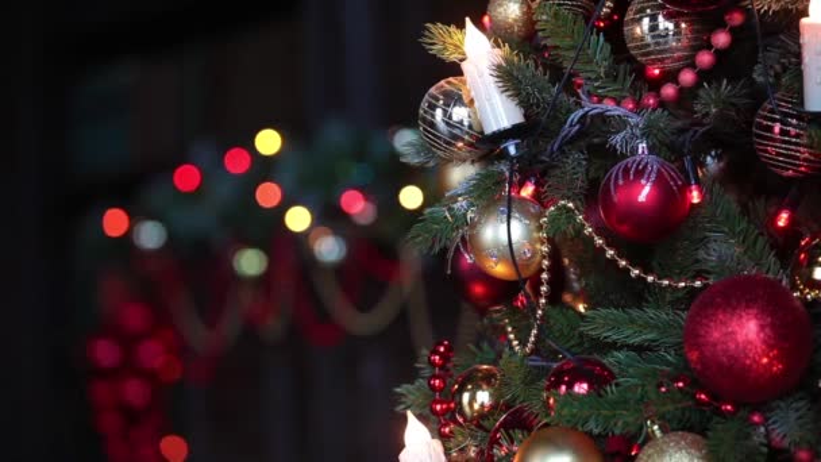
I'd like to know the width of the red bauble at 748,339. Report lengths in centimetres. 7.7 cm.
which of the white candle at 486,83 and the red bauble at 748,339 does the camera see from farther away The white candle.
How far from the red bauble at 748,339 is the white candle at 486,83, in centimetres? 27.9 cm.
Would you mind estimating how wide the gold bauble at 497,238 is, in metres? 0.058 m.
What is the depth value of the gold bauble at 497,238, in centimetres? 118.3 cm.
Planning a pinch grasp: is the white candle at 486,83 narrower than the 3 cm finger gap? Yes.
